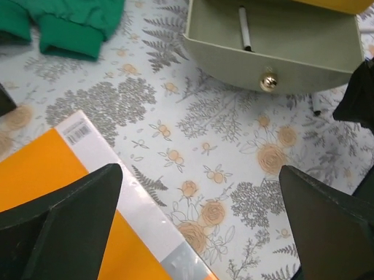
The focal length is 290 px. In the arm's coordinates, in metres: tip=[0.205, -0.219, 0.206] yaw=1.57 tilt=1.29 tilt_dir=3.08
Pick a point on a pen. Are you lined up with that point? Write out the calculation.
Pen: at (244, 28)
Where the gripper would land if it went straight down: (164, 215)
Gap right in the picture ≈ 0.092 m
Gap up in the picture ≈ 0.251 m
Picture right, in the arm's axes = (cos(yaw), sin(yaw)) = (cos(1.57), sin(1.57)) = (0.001, 1.000)
Picture up, in the arm's axes = (-sin(yaw), cos(yaw)) = (-1.000, 0.001)
Move = gap right × picture right + gap up × picture up = 0.092 × (0.001, 1.000) + 0.251 × (-1.000, 0.001) = (-0.251, 0.092) m
New position = tip + move = (0.205, -0.219) + (-0.251, 0.092) = (-0.046, -0.127) m
Length of the move = √((-0.251)² + 0.092²) = 0.267 m
Lined up (within 0.02 m)? 0.267 ≥ 0.02, so no
